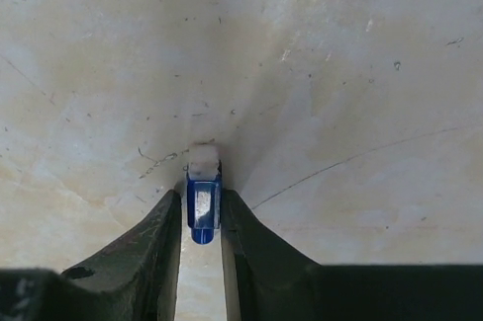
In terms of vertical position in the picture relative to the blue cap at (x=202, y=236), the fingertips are further up.
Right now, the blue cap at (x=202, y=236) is 1.6 centimeters from the gripper tips.
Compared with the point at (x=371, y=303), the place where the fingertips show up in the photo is higher.
